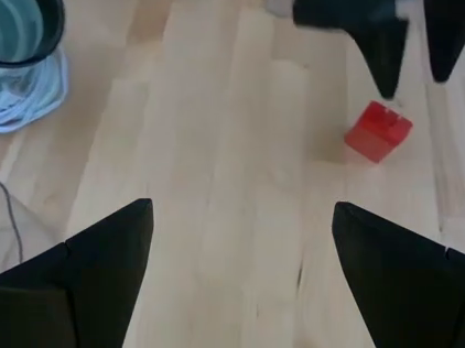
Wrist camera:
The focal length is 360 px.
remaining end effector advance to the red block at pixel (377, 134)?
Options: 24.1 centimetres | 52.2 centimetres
24.1 centimetres

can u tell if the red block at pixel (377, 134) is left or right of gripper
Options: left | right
right

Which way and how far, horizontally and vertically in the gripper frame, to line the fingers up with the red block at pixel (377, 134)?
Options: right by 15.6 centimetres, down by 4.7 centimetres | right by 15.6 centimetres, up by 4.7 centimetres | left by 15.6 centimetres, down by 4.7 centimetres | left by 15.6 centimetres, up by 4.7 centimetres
right by 15.6 centimetres, down by 4.7 centimetres

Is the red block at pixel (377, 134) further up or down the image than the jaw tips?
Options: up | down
up

